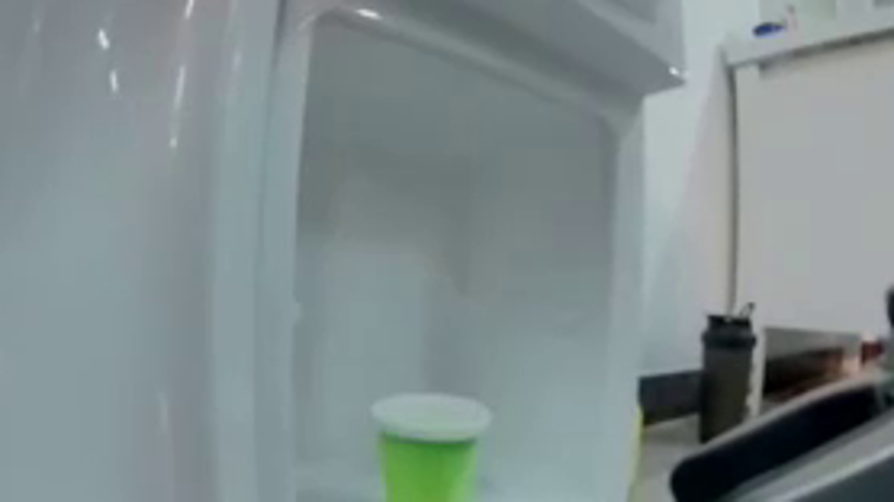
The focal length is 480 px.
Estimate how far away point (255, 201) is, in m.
0.171
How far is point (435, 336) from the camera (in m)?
0.424
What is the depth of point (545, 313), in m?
0.384
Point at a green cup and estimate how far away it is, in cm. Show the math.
Position in the image: (432, 468)
Edges: (381, 468), (474, 468)
Span in pixels = 474 - 381 = 93 px
Real span: about 5.3 cm
Depth = focal length * real span / span in pixels = 480 * 5.3 / 93 = 27.4 cm
